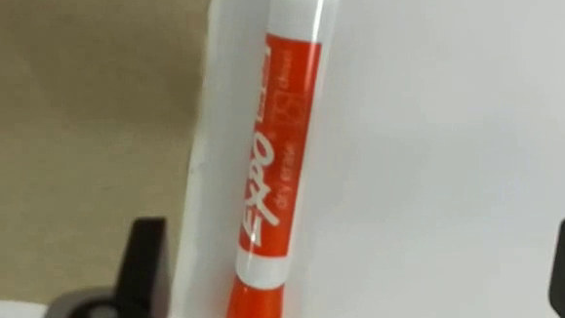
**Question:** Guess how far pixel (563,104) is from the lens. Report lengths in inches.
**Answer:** 8.8 in

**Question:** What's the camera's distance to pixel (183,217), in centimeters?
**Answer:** 22.0 cm

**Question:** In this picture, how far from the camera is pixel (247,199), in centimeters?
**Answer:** 20.6 cm

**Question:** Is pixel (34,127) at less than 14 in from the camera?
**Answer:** yes

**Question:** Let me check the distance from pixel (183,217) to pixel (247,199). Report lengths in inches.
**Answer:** 1.0 in

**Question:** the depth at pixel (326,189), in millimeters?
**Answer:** 223 mm

